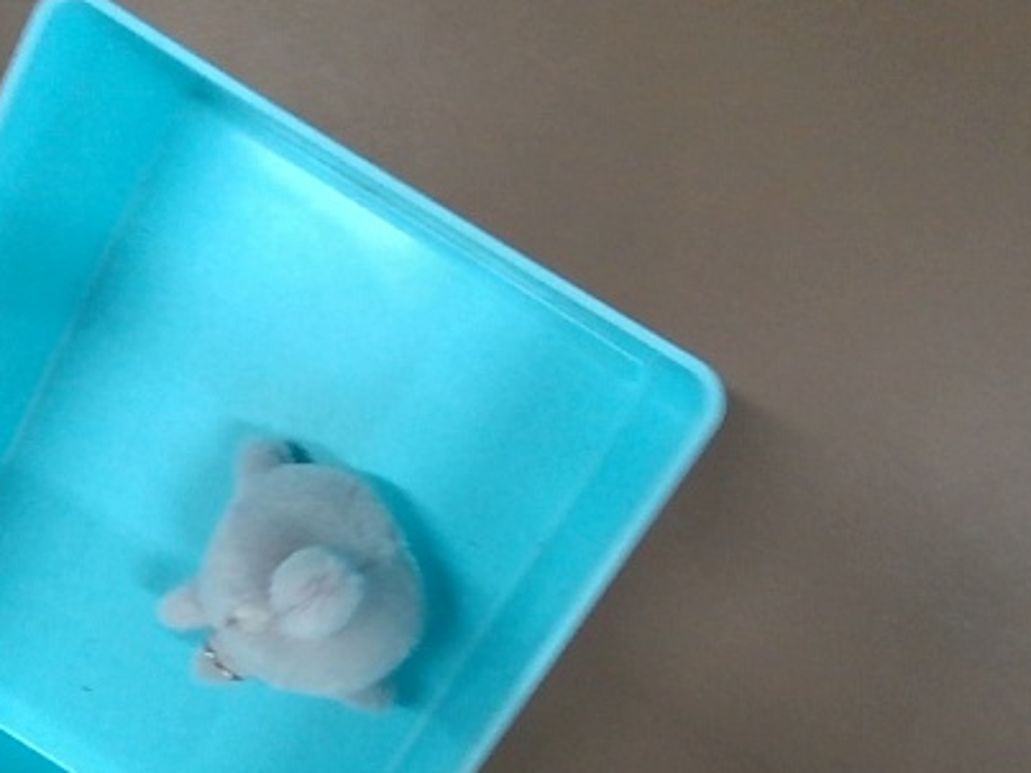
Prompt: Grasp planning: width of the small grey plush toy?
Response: 3.4 in.

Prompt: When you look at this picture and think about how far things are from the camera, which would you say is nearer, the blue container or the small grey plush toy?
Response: The small grey plush toy.

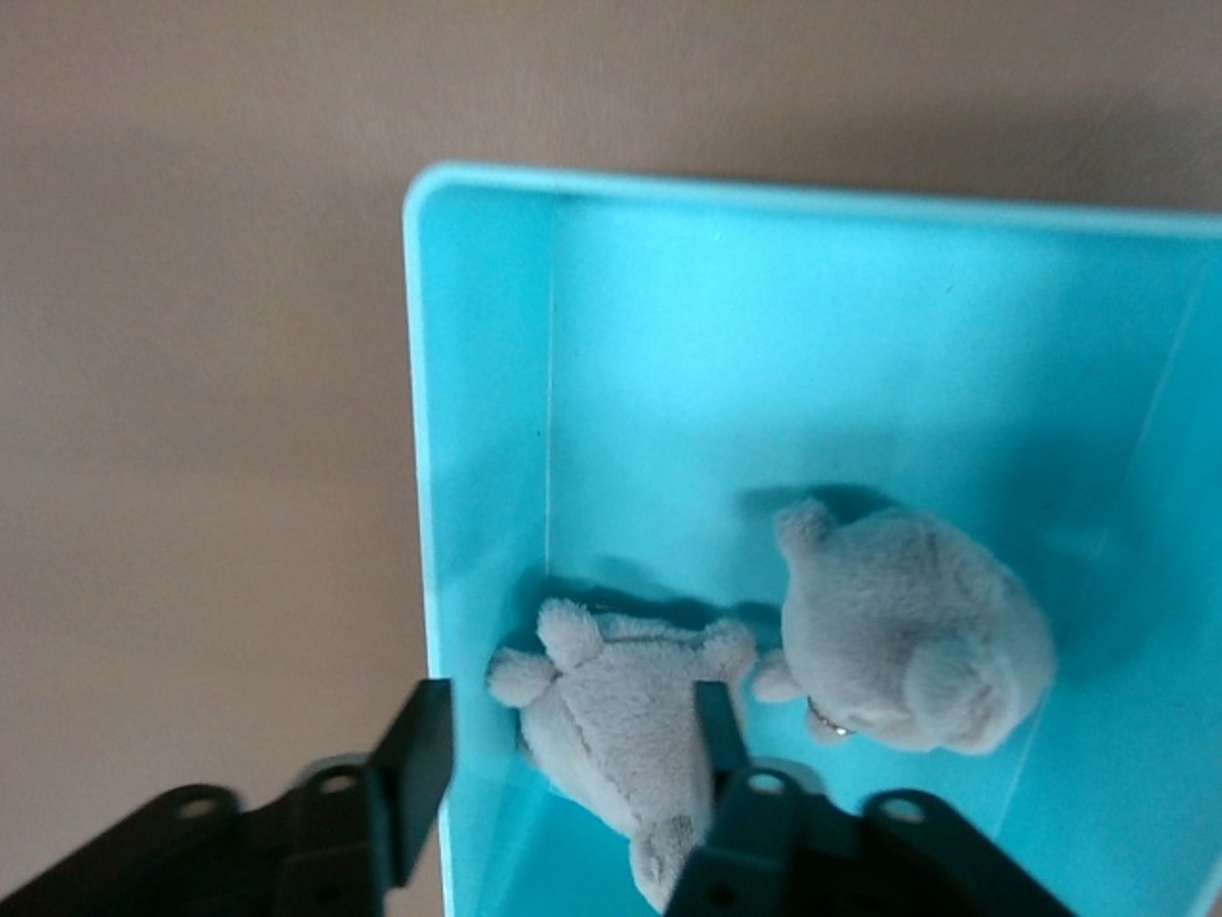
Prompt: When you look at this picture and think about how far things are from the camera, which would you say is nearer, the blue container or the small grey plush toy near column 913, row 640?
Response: The small grey plush toy.

